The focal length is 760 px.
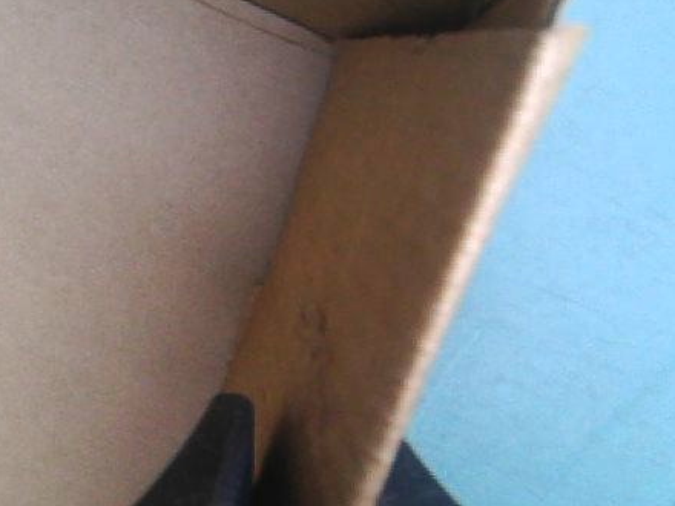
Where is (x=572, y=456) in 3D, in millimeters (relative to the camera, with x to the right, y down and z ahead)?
(60, 52, 201)

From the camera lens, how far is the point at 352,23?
150 millimetres

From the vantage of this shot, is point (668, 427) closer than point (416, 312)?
No

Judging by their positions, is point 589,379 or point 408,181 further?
point 589,379

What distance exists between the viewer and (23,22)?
167 millimetres

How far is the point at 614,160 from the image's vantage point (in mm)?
188

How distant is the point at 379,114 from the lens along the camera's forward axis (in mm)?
118

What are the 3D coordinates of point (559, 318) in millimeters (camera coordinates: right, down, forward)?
(55, 16, 194)

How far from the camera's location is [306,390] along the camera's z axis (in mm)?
111

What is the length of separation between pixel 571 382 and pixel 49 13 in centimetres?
15.4

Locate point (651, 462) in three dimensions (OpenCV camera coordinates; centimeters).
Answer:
(8.1, 5.4, 20.3)

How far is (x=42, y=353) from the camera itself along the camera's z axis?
18.1 cm

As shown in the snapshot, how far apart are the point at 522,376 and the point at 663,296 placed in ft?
0.130

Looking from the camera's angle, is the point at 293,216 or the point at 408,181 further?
the point at 293,216

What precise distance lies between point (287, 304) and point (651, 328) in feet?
0.336

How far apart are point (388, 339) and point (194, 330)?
0.352 ft

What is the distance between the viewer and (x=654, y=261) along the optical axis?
194 millimetres

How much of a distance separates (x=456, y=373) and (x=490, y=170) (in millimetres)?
128

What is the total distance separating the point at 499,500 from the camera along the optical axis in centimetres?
20.1

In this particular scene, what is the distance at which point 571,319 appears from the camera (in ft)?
0.637

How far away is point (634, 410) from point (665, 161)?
0.207 feet
